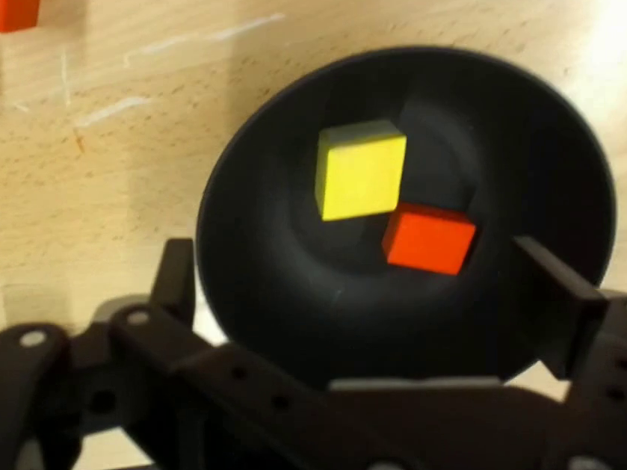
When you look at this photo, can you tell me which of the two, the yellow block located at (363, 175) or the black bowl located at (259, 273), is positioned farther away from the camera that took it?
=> the black bowl
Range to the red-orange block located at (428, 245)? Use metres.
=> 0.279 metres
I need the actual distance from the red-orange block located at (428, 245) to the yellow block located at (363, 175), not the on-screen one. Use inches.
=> 2.4 inches
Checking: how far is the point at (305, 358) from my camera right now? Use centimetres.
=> 27.4 centimetres
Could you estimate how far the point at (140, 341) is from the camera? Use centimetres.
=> 10.2 centimetres
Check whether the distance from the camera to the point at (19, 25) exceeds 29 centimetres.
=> no
